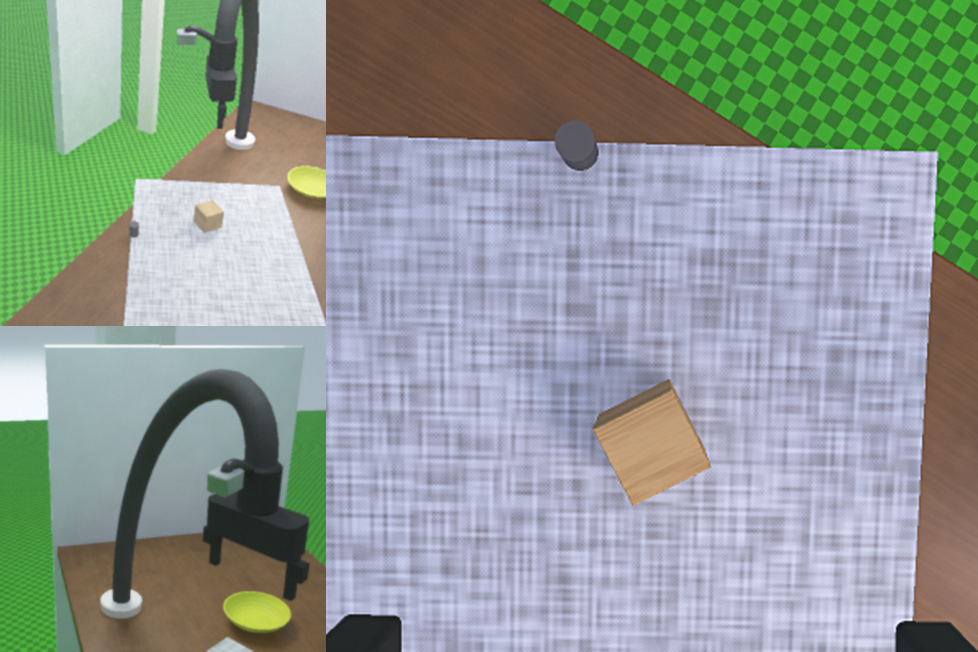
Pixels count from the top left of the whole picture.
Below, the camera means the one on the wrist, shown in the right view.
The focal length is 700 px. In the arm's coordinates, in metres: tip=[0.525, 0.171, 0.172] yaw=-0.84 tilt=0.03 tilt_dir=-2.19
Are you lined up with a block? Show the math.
Block: pixel (650, 442)
Spot straight below the gripper: (649, 424)
Offset right in the image ≈ 0.001 m
Offset up in the image ≈ -0.011 m
Image right, in the arm's axes = (cos(yaw), sin(yaw)) = (cos(-0.84), sin(-0.84)) = (0.667, -0.745)
Image up, in the arm's axes = (-sin(yaw), cos(yaw)) = (0.745, 0.667)
Move = offset right × image right + offset up × image up = 0.001 × (0.667, -0.745) + (-0.011) × (0.745, 0.667) = (-0.008, -0.008) m
New position = tip + move = (0.525, 0.171) + (-0.008, -0.008) = (0.517, 0.163) m
Length of the move = √((-0.008)² + (-0.008)²) = 0.011 m
Lined up (within 0.02 m)? 0.011 < 0.02, so yes
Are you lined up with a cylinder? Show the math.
Cylinder: pixel (576, 145)
Spot straight below the gripper: (649, 424)
Offset right in the image ≈ -0.046 m
Offset up in the image ≈ 0.161 m
Image right, in the arm's axes = (cos(yaw), sin(yaw)) = (cos(-0.84), sin(-0.84)) = (0.667, -0.745)
Image up, in the arm's axes = (-sin(yaw), cos(yaw)) = (0.745, 0.667)
Move = offset right × image right + offset up × image up = -0.046 × (0.667, -0.745) + 0.161 × (0.745, 0.667) = (0.089, 0.142) m
New position = tip + move = (0.525, 0.171) + (0.089, 0.142) = (0.614, 0.313) m
Length of the move = √(0.089² + 0.142²) = 0.168 m
Lined up (within 0.02 m)? 0.168 ≥ 0.02, so no
